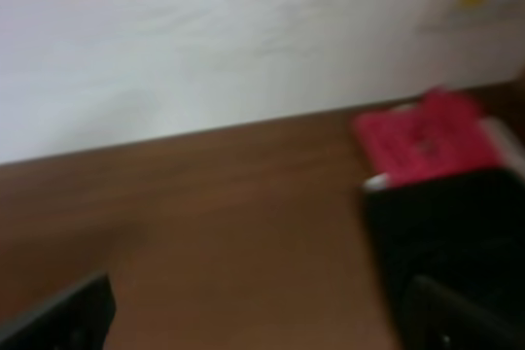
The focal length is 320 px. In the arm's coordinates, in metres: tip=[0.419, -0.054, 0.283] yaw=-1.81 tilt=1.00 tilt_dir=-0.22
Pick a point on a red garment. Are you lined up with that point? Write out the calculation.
Red garment: pixel (424, 142)
Going straight down, the gripper lands: below the image
Error right in the image: about 0.230 m
Error up in the image: about 0.264 m
Image right, in the arm's axes = (cos(yaw), sin(yaw)) = (cos(-1.81), sin(-1.81)) = (-0.237, -0.972)
Image up, in the arm's axes = (-sin(yaw), cos(yaw)) = (0.972, -0.237)
Move = error right * image right + error up * image up = 0.230 * (-0.237, -0.972) + 0.264 * (0.972, -0.237) = (0.202, -0.286) m
New position = tip + move = (0.419, -0.054) + (0.202, -0.286) = (0.621, -0.340) m
Length of the move = sqrt(0.202^2 + (-0.286)^2) = 0.350 m
Lined up (within 0.02 m)? 0.350 >= 0.02, so no
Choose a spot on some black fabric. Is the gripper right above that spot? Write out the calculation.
Black fabric: pixel (466, 229)
Going straight down, the gripper lands: below the image
Error right in the image: about 0.245 m
Error up in the image: about 0.130 m
Image right, in the arm's axes = (cos(yaw), sin(yaw)) = (cos(-1.81), sin(-1.81)) = (-0.237, -0.972)
Image up, in the arm's axes = (-sin(yaw), cos(yaw)) = (0.972, -0.237)
Move = error right * image right + error up * image up = 0.245 * (-0.237, -0.972) + 0.130 * (0.972, -0.237) = (0.068, -0.269) m
New position = tip + move = (0.419, -0.054) + (0.068, -0.269) = (0.487, -0.323) m
Length of the move = sqrt(0.068^2 + (-0.269)^2) = 0.277 m
Lined up (within 0.02 m)? 0.277 >= 0.02, so no
